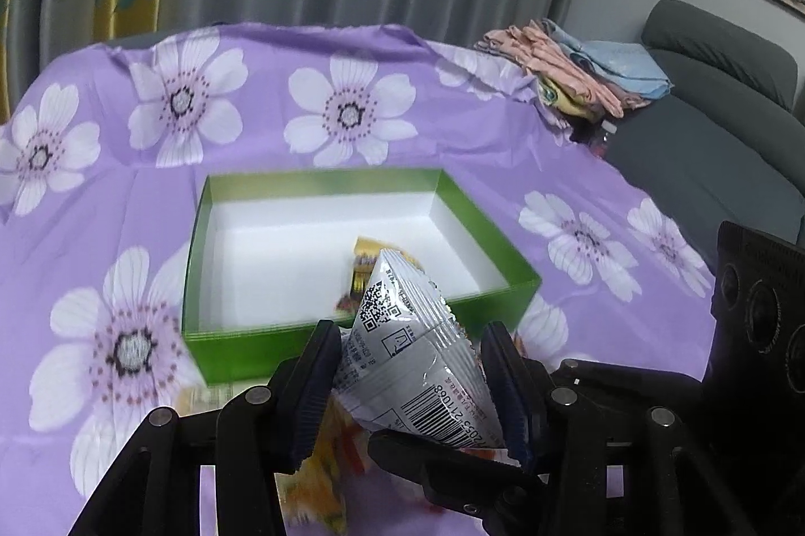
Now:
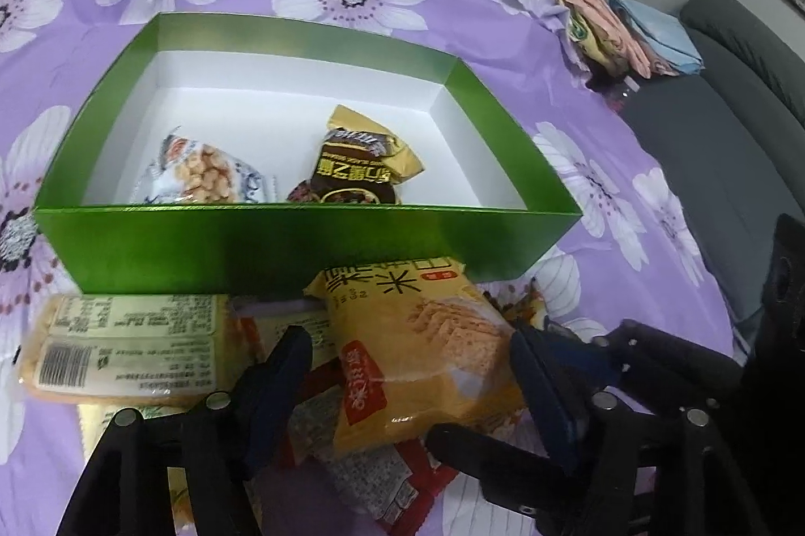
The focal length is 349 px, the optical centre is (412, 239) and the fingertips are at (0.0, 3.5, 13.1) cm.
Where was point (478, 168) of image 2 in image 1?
[471, 256]
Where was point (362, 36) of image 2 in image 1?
[363, 171]
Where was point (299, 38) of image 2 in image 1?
[317, 181]
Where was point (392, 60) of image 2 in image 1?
[391, 183]
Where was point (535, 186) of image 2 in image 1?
[509, 266]
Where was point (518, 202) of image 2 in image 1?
[501, 280]
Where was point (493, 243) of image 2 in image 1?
[483, 313]
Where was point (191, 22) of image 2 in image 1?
[234, 181]
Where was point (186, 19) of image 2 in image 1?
[230, 179]
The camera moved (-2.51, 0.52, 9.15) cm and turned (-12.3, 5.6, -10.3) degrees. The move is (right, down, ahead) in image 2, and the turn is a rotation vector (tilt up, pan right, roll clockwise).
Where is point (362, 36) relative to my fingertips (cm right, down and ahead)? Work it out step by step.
Match in image 1: (363, 171)
Lens distortion: too large to triangulate
Depth ≈ 24.8 cm
Right of the camera ≈ -4.0 cm
Down from the camera ≈ -16.5 cm
From the fingertips = (right, down, depth) - fingertips = (-4.0, -16.5, 24.8) - (0.0, 3.5, 13.1) = (-4.0, -20.0, 11.7) cm
Is that point where the fingertips would close? no
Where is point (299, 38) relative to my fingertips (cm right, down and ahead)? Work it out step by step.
Match in image 1: (317, 181)
Lens distortion: too large to triangulate
Depth ≈ 23.1 cm
Right of the camera ≈ -8.8 cm
Down from the camera ≈ -15.8 cm
From the fingertips = (right, down, depth) - fingertips = (-8.8, -15.8, 23.1) - (0.0, 3.5, 13.1) = (-8.8, -19.3, 10.0) cm
Is that point where the fingertips would close? no
